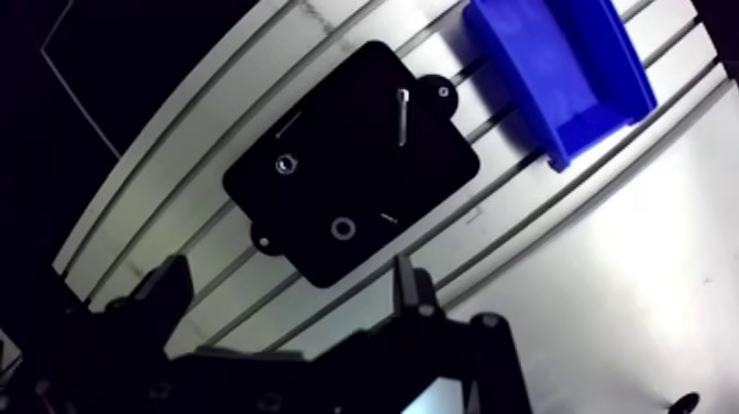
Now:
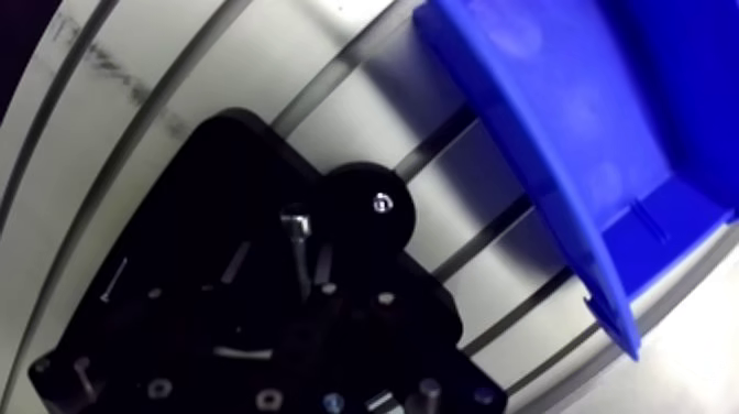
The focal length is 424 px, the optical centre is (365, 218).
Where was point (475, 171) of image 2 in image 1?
[488, 86]
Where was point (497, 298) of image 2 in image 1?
[499, 160]
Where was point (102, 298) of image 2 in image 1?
[276, 136]
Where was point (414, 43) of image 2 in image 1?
[462, 24]
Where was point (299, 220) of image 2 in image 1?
[404, 92]
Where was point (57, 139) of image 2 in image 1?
[270, 44]
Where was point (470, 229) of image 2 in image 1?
[484, 116]
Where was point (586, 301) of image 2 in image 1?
[549, 163]
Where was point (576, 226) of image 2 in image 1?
[523, 85]
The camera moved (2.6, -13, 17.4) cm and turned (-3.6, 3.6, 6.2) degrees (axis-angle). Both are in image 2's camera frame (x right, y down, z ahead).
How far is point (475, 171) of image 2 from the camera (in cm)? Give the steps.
In image 1: (488, 86)
Lens distortion: too large to triangulate
Depth ≈ 17.7 cm
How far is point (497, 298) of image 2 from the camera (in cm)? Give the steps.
In image 1: (499, 160)
Lens distortion: too large to triangulate
Depth ≈ 20.5 cm
